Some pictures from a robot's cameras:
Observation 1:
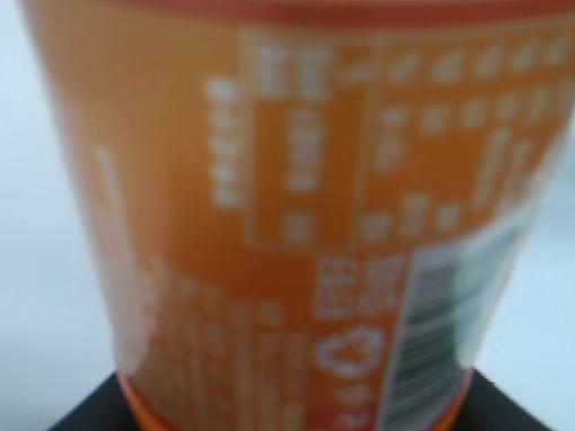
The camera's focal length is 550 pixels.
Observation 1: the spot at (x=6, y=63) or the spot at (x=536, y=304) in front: spot at (x=536, y=304)
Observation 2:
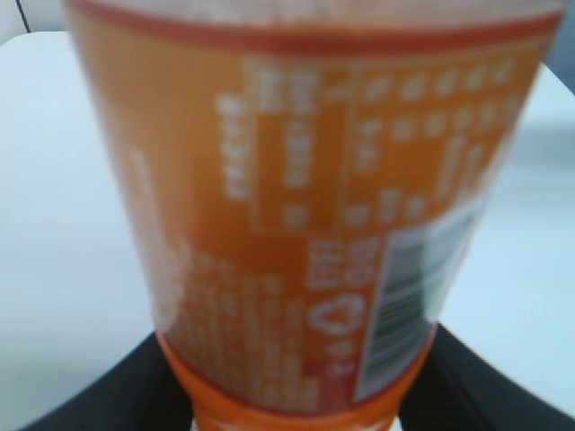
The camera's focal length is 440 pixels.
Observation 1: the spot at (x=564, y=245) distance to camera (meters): 0.266
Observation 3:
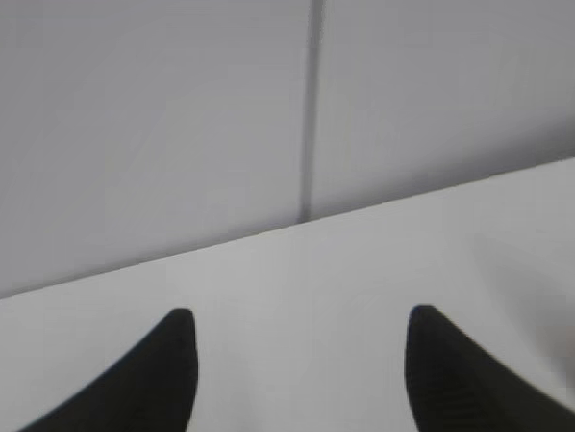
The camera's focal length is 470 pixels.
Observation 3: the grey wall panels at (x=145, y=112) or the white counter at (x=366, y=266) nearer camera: grey wall panels
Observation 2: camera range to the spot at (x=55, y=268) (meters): 0.230
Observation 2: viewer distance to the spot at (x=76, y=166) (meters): 0.300
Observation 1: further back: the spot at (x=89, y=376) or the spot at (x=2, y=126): spot at (x=2, y=126)
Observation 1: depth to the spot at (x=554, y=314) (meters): 0.232
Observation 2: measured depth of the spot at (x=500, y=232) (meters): 0.255
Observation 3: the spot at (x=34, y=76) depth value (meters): 0.296
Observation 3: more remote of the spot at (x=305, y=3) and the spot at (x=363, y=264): spot at (x=363, y=264)
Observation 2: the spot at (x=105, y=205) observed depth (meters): 0.270
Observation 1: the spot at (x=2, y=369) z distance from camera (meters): 0.203
